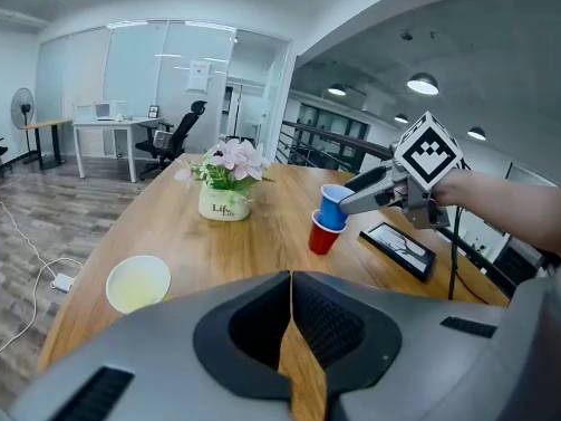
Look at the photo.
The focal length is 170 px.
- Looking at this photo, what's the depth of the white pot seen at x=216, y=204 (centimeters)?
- Approx. 35.6 centimeters.
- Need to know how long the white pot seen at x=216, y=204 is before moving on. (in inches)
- Approx. 4.7 inches.
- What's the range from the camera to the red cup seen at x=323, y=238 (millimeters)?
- Approx. 326 millimeters.
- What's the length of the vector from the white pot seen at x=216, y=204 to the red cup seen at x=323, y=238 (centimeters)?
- Approx. 24.0 centimeters.
